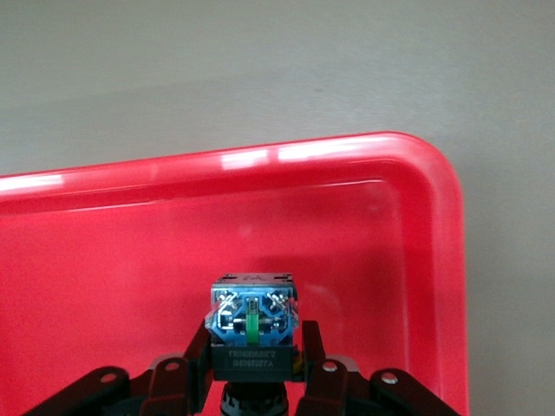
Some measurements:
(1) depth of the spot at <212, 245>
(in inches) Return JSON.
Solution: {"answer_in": 8.1}
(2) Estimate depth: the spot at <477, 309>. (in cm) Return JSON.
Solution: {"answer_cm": 19.5}
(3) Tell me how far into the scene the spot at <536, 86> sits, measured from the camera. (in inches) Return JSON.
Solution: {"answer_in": 6.9}
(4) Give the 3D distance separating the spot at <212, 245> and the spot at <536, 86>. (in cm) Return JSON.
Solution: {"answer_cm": 19.8}
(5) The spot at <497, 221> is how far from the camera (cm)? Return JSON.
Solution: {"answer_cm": 18.6}
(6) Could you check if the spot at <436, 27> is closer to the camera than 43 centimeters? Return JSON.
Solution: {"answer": true}
